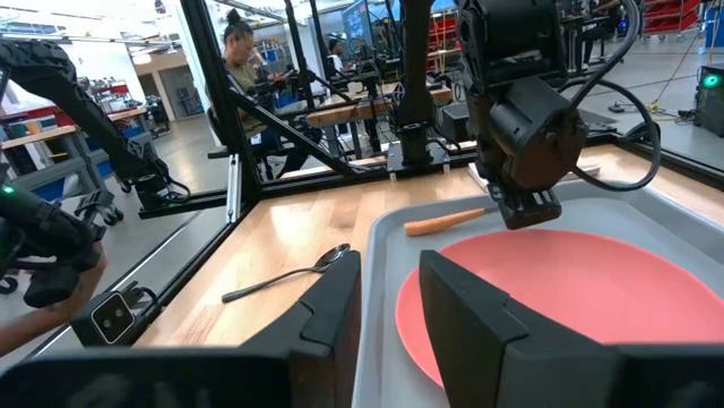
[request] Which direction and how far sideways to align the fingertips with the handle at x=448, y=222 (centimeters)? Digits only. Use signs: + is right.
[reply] 11.1
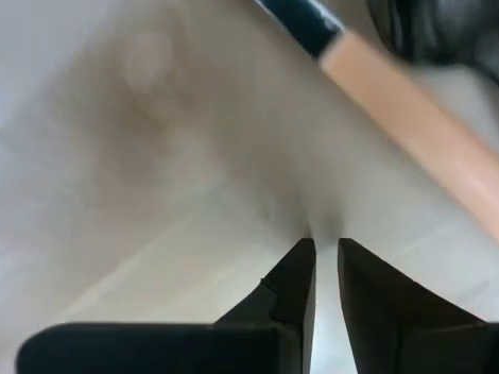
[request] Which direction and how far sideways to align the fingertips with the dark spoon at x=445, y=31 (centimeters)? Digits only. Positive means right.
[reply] 2.7
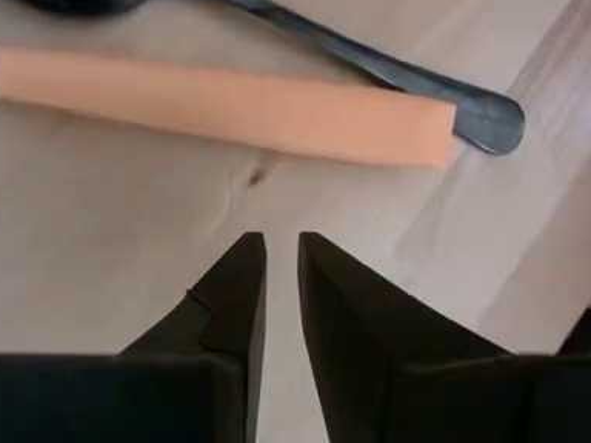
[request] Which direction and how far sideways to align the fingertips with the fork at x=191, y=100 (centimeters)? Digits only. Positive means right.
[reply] -1.8
